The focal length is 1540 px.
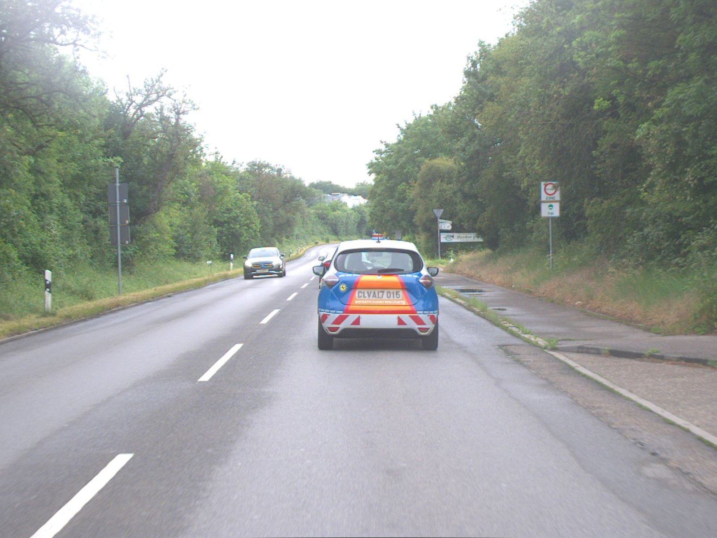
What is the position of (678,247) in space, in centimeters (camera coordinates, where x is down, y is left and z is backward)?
(-42, -633, -3032)

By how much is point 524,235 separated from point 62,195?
1731 cm

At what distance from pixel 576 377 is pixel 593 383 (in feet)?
2.89

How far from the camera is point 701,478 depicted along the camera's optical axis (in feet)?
33.4

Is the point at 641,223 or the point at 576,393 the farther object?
the point at 641,223

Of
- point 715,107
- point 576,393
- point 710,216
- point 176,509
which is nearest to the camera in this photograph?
point 176,509

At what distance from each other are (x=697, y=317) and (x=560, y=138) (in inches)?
591

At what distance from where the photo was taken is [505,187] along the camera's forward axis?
58013 millimetres

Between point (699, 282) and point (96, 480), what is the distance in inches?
669

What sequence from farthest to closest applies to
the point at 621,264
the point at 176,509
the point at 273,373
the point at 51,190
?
the point at 51,190, the point at 621,264, the point at 273,373, the point at 176,509

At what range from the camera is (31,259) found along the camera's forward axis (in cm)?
4497

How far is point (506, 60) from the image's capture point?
6134cm

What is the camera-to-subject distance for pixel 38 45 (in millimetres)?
34240

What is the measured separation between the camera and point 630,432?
1269cm

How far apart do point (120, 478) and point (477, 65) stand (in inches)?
2091

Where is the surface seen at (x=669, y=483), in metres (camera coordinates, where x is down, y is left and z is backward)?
(1.38, -2.01, -9.90)

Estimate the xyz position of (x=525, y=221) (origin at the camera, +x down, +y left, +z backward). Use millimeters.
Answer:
(-1838, -6503, -59670)

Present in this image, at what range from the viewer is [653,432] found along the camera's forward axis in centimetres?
1256

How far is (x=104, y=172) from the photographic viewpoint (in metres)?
58.8

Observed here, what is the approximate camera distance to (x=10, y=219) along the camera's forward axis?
41.7 metres

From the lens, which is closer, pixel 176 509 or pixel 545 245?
pixel 176 509

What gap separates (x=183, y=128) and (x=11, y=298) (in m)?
28.9

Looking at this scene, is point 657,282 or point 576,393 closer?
point 576,393
